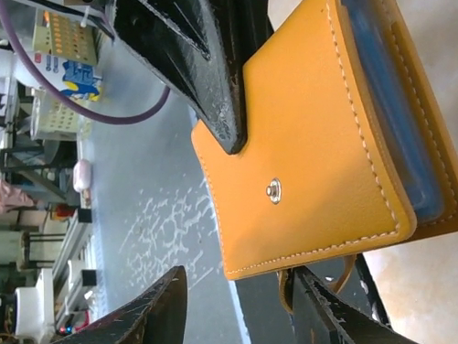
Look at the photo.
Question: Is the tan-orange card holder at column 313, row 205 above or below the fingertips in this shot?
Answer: Above.

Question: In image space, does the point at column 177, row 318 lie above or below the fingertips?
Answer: Below.

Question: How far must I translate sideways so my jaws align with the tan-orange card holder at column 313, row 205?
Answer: 23 mm right.

